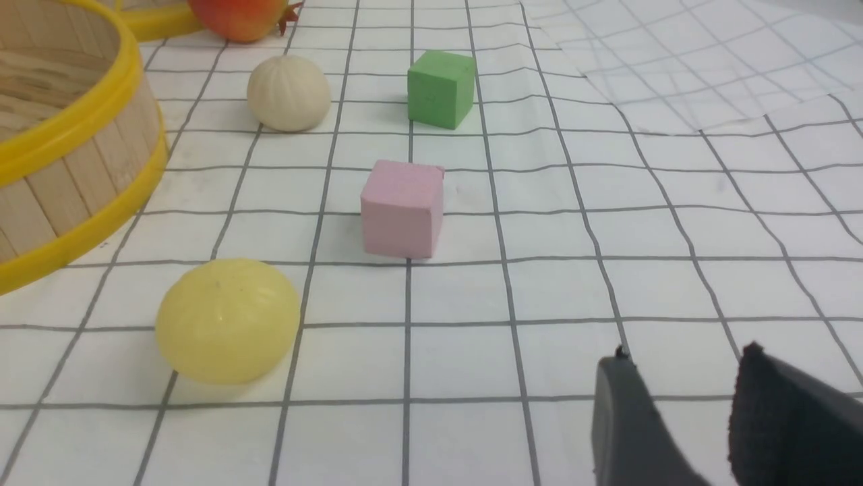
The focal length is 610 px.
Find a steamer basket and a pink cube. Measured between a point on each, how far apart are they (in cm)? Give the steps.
Steamer basket: pixel (82, 130), depth ≈ 28.6 cm
Pink cube: pixel (402, 191), depth ≈ 29.4 cm
Offset across the image ≈ 15.1 cm
Depth offset = 29.4 - 28.6 = 0.8 cm
Straight-line distance = √(offset across the image² + depth offset²) = √(15.1² + 0.8²) = 15.1 cm
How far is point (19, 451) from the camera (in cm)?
22.8
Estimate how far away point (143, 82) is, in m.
0.339
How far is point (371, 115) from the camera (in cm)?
40.9
